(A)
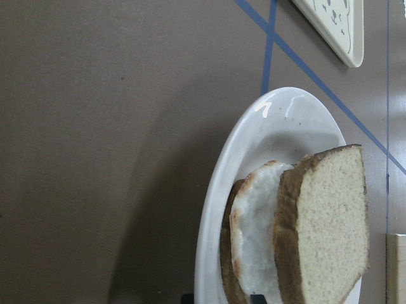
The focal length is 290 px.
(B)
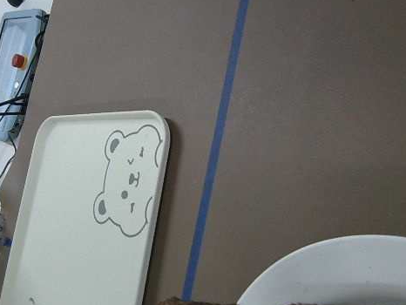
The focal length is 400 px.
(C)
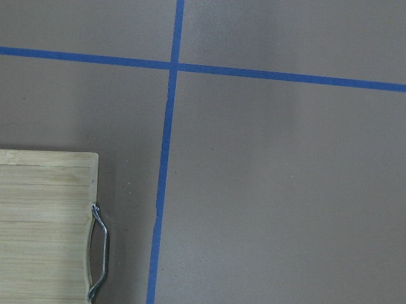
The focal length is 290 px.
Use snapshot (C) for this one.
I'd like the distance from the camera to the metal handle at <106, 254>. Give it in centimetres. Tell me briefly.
It's about 37.1 centimeters away.
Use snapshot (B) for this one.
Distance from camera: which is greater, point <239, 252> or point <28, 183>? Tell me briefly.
I think point <28, 183>.
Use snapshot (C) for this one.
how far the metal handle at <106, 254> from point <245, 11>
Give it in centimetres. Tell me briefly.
37.1 centimeters
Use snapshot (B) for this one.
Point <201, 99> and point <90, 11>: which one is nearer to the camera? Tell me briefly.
Point <201, 99> is closer.
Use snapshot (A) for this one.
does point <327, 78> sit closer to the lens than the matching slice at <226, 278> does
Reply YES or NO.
NO
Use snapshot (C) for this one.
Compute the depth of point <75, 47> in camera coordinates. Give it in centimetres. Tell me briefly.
Its depth is about 38.8 centimeters.
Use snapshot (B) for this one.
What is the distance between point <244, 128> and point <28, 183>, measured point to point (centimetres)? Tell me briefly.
Roughly 34.9 centimeters.
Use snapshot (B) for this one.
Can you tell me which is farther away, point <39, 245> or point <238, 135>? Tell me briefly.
Point <39, 245> is the more distant one.
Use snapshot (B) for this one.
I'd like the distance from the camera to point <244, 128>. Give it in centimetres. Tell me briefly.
Maybe 33.8 centimeters.
